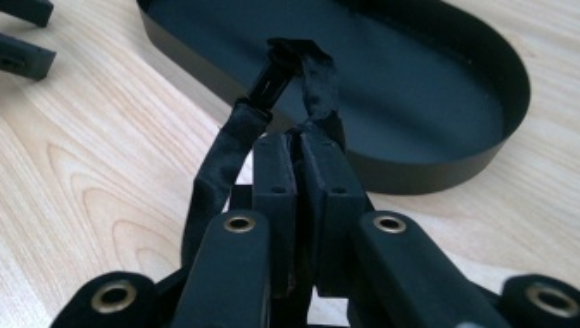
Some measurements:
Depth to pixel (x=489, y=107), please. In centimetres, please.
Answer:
The depth is 24.4 centimetres.
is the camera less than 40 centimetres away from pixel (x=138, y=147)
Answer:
yes
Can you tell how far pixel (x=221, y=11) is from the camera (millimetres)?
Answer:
About 303 millimetres from the camera.
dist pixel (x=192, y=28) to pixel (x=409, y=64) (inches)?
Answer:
I'd say 6.5 inches.
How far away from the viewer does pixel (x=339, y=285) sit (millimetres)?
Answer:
It's about 82 millimetres away.
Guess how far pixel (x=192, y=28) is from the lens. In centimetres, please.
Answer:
28.8 centimetres from the camera.
